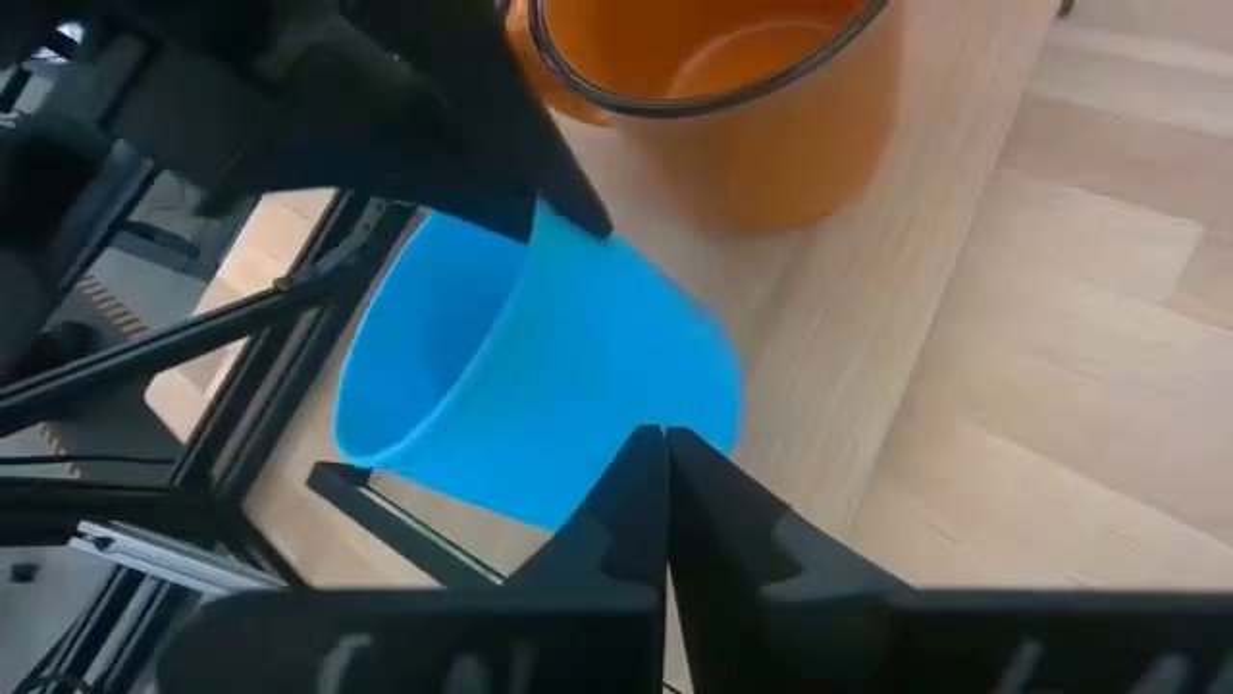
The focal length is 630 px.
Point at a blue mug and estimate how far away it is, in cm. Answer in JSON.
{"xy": [532, 346], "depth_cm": 14.7}
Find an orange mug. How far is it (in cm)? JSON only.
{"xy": [802, 93], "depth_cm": 17.6}
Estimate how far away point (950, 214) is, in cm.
22.8
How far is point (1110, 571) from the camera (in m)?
0.290
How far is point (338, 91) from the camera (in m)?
0.122
